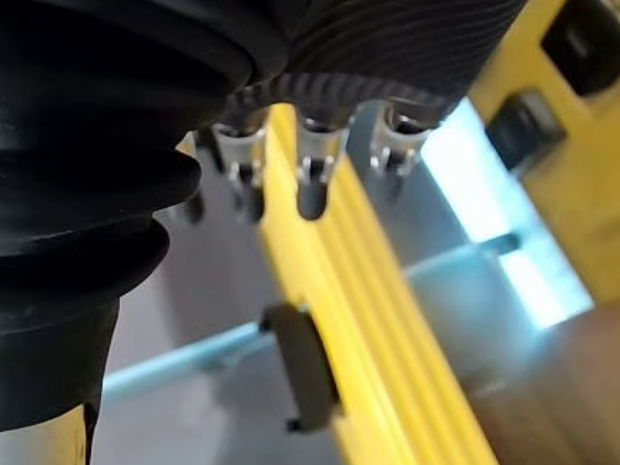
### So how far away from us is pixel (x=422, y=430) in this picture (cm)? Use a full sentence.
The camera's distance to pixel (x=422, y=430) comes out to 32.6 centimeters.

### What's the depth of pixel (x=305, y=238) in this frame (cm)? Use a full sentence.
The camera depth at pixel (x=305, y=238) is 38.1 centimeters.

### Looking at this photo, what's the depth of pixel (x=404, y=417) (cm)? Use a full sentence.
Pixel (x=404, y=417) is at a depth of 32.3 centimeters.

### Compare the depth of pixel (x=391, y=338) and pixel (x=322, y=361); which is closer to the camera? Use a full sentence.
Out of pixel (x=391, y=338) and pixel (x=322, y=361), closest to the camera is pixel (x=391, y=338).

